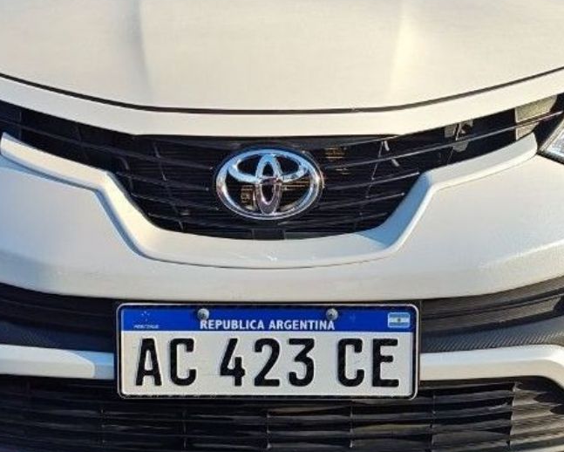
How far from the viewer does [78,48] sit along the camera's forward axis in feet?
5.74

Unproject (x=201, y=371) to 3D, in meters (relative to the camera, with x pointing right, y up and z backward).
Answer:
(-0.13, -0.23, -1.61)

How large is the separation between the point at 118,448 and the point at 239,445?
20 centimetres

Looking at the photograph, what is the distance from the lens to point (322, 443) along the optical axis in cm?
167

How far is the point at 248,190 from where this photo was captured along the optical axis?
1617mm

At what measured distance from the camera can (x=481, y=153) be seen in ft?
5.50

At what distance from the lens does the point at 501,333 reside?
1.63 meters

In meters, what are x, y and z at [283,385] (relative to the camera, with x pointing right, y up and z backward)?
(0.00, -0.25, -1.61)

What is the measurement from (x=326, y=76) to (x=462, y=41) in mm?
278

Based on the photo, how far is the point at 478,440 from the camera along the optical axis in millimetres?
1673

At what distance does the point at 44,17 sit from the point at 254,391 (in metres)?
0.80

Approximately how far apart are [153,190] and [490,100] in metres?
0.58

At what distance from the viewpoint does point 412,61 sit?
5.63 feet

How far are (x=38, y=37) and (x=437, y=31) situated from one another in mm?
718

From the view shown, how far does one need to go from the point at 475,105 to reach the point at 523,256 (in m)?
0.26

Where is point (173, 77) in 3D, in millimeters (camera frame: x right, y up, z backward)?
(-183, 249, -1672)

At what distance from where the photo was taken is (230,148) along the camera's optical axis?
163 centimetres

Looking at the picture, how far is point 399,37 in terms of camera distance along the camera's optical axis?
69.6 inches
